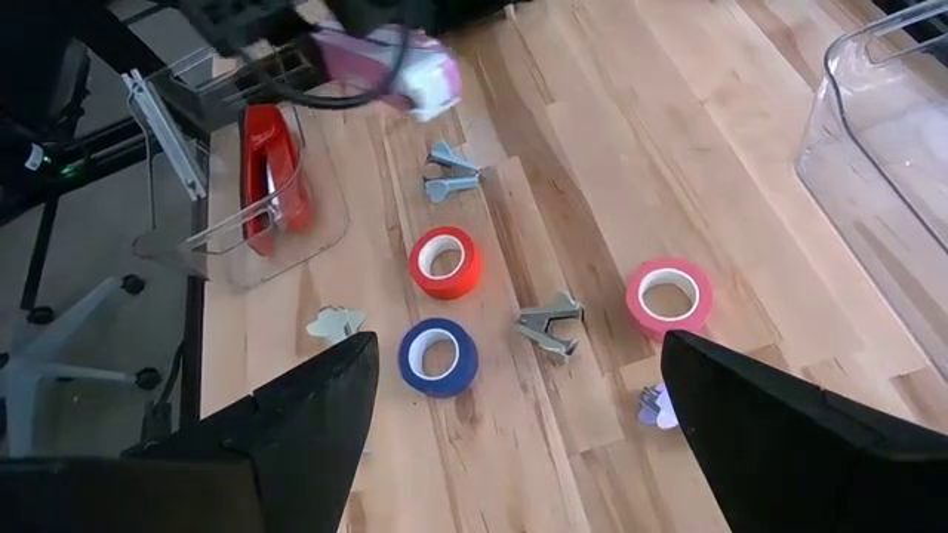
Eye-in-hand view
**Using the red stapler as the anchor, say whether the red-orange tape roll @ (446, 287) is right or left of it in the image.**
Right.

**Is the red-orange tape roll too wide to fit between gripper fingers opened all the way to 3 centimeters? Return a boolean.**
True

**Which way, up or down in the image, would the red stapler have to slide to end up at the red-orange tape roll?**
Down.

